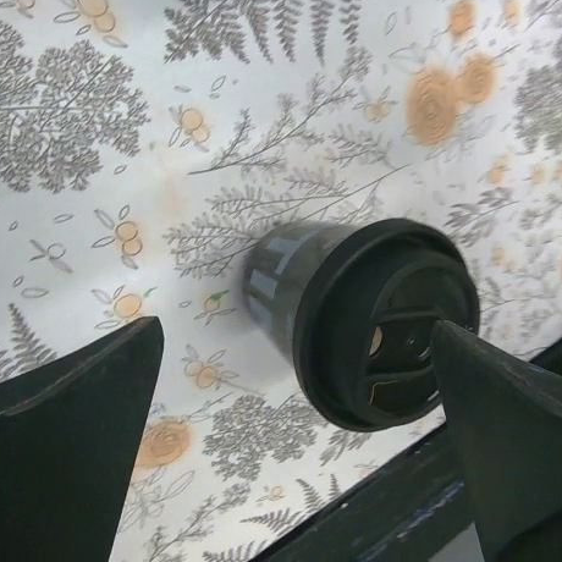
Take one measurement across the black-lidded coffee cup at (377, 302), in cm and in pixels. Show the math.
Actual span: about 8.1 cm
Opposite edges: (290, 361), (456, 249)
Span in pixels = sqrt((456 - 290)^2 + (361 - 249)^2) = 200 px
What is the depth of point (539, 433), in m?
0.082
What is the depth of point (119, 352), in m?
0.115
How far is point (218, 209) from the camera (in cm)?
24.5
